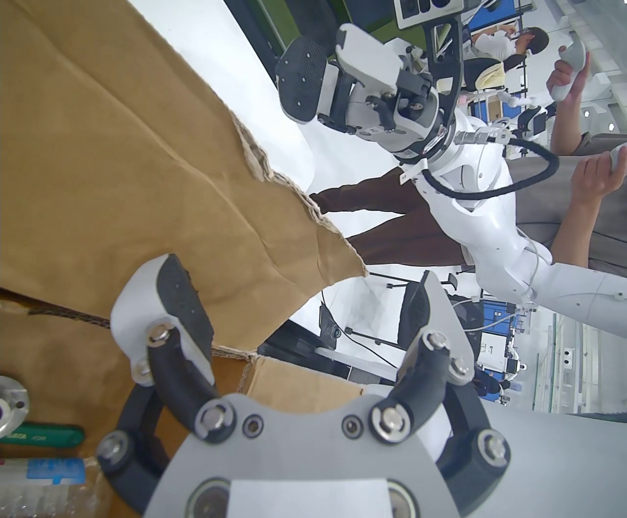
Between the spot at pixel (290, 331) and the spot at pixel (141, 347), the one lying at greater depth is the spot at pixel (290, 331).
The depth of the spot at pixel (512, 57) is 1.554 m.
The spot at pixel (349, 422) sits 0.060 m from the camera.
The distance between the lens and the spot at pixel (425, 210) is 0.768 m.
The spot at pixel (290, 325) lies at roughly 0.851 m from the camera.
